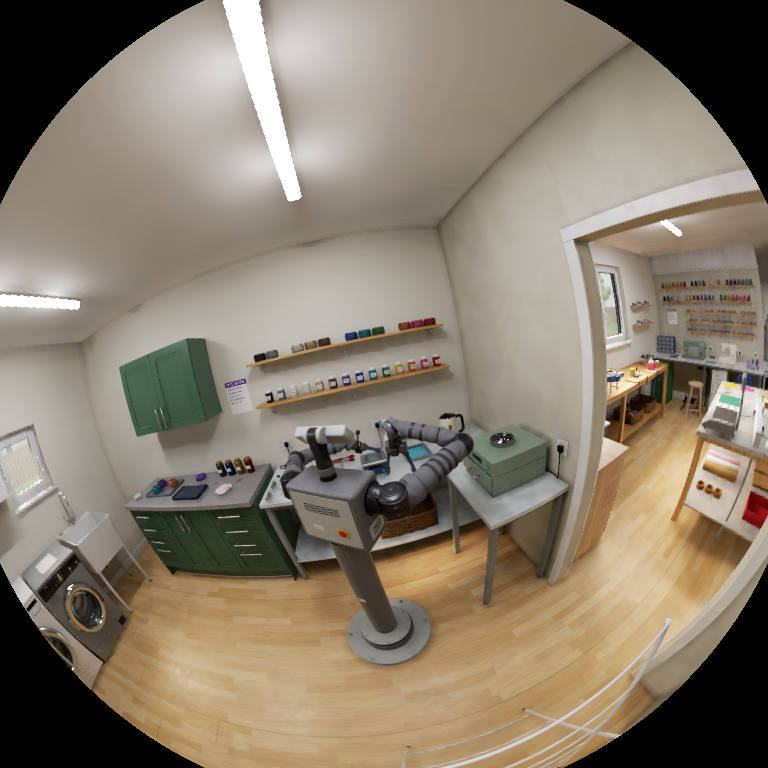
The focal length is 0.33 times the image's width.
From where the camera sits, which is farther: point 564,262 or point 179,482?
point 179,482

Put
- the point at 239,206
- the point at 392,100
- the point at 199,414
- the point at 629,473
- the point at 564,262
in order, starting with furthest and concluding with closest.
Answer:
the point at 629,473, the point at 199,414, the point at 239,206, the point at 564,262, the point at 392,100

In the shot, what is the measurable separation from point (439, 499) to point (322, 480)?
1642mm

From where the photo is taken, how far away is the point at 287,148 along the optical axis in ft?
2.15

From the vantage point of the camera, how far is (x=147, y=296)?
1530 mm

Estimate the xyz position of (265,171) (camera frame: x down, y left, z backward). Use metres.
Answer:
(-0.987, 0.551, -0.805)

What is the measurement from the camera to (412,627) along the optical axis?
1050mm

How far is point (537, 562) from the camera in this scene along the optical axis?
1316 millimetres

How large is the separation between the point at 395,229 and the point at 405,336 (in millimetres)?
937

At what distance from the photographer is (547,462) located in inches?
48.42

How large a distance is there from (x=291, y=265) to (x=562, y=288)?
6.138ft

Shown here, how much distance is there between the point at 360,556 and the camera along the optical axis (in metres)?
0.88

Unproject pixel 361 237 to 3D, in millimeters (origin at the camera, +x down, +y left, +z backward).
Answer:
(-1205, 185, -1860)

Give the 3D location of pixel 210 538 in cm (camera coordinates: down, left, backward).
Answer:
(125.0, 140.4, -146.4)

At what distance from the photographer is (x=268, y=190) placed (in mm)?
966

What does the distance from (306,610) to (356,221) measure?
294.0 centimetres

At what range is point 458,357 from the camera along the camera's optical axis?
214.2 cm

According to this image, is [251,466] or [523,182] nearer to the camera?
[523,182]

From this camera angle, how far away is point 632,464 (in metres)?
1.83

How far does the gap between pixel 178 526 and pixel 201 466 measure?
0.66 metres

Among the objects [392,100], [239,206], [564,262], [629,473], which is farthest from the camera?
[629,473]

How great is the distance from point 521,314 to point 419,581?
6.419 ft
